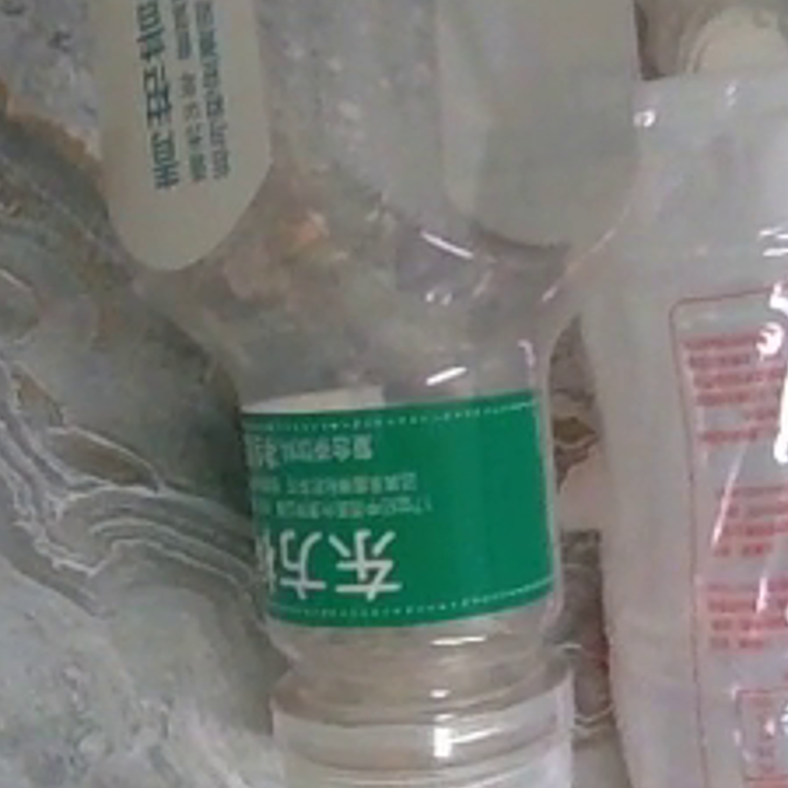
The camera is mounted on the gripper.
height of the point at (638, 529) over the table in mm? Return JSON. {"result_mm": 28}
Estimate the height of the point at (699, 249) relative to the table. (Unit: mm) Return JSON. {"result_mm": 49}
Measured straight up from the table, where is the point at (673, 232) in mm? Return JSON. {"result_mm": 47}
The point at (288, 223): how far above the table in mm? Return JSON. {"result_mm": 50}
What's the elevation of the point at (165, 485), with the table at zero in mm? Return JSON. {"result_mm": 0}
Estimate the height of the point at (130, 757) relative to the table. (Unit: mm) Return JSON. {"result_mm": 0}
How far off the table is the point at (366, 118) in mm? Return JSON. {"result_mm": 56}
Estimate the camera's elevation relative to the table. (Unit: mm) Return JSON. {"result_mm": 185}
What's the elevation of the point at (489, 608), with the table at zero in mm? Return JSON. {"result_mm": 48}
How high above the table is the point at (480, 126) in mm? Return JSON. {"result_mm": 57}
